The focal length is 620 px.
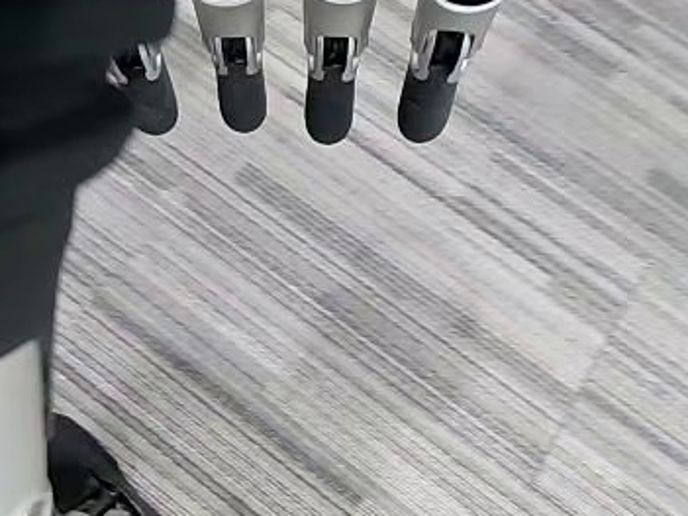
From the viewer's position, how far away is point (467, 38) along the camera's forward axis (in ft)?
0.455

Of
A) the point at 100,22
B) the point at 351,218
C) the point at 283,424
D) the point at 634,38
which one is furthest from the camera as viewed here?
the point at 634,38

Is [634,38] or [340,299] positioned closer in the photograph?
[340,299]

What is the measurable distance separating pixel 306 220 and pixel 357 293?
0.305ft

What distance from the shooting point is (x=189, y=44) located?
0.696 m

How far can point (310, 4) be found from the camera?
14.4cm

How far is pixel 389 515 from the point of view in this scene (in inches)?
21.56

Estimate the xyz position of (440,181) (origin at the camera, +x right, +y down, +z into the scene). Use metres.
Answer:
(0.103, -0.082, 0.680)

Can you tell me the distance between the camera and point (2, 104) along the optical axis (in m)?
0.056

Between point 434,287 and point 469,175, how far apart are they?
139 millimetres

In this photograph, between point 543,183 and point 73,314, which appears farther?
point 543,183

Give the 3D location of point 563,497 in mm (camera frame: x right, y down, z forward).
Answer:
(199, 218, 580)

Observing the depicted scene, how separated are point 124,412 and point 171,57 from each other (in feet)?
1.296

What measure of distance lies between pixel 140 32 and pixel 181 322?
531 mm

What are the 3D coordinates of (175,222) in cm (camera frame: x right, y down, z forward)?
(-17.1, -3.6, 61.2)

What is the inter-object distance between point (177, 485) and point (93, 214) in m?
0.276

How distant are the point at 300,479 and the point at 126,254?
27.3 centimetres

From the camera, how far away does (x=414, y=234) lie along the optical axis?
0.652 metres

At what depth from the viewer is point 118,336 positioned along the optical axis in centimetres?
56.1

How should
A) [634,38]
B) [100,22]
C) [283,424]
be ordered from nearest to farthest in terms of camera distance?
[100,22]
[283,424]
[634,38]

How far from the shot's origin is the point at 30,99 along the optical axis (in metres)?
0.058

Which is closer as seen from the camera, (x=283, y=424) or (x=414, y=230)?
(x=283, y=424)

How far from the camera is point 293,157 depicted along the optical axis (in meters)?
0.662
